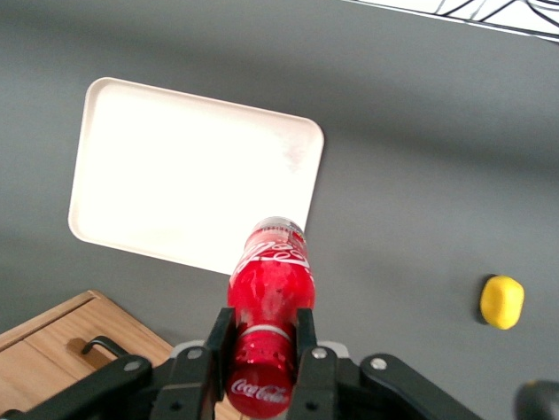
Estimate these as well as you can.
Tell me which of the spot at pixel 167,272 and the spot at pixel 244,383 is more distant from the lens.
The spot at pixel 167,272 sits farther back.

What distance is the spot at pixel 404,120 from the camera at? No need to be exact.
Maybe 524mm.

The spot at pixel 244,383 from the spot at pixel 318,222, distance? No need to be exact.
I get 441mm.

what is distance between the spot at pixel 167,272 and the spot at pixel 323,299
No need to be exact.
About 262mm apart.

Taking 900mm as the threshold, is the spot at pixel 543,63 beyond it from the camera?
No

How far does the spot at pixel 22,182 lie from the point of view of this shot? No need to be exact.
Roughly 565mm from the viewpoint.

What depth would a depth sensor at the camera report for the spot at pixel 318,222? No need to be exact.
Approximately 546mm.

Distance from the spot at pixel 22,182 to the spot at pixel 404,120? No need to be exact.
They're about 627mm apart.

